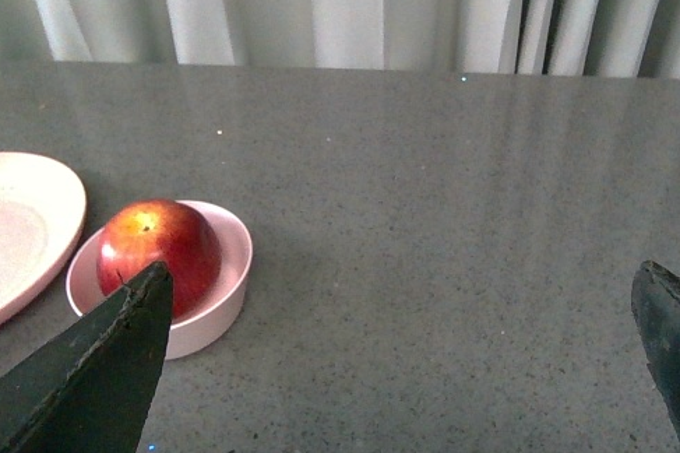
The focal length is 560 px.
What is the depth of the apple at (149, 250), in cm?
34.9
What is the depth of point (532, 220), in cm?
47.1
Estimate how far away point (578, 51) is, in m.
0.68
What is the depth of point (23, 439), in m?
0.06
